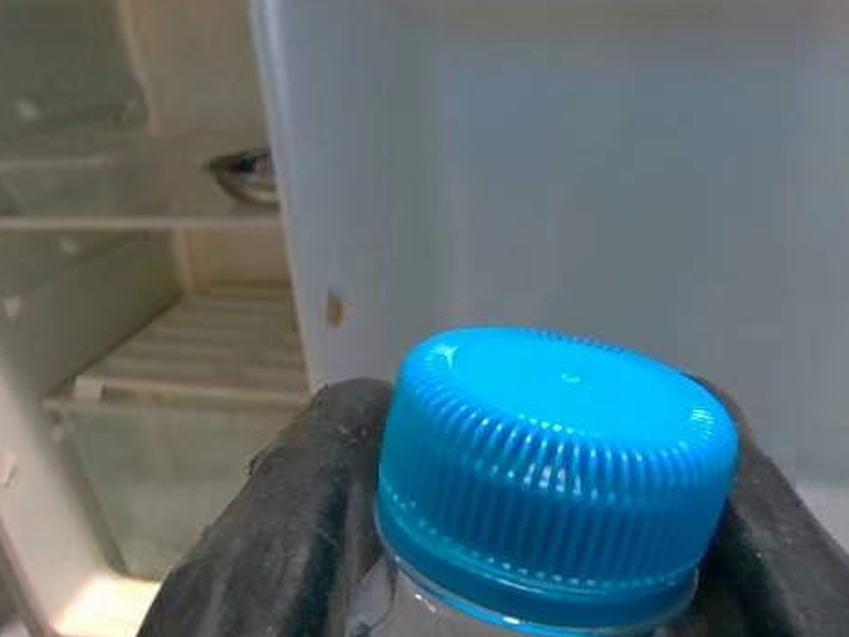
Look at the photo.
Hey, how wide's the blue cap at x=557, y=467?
Roughly 3.1 cm.

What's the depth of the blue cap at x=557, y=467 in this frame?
It's roughly 5.9 cm from the lens.

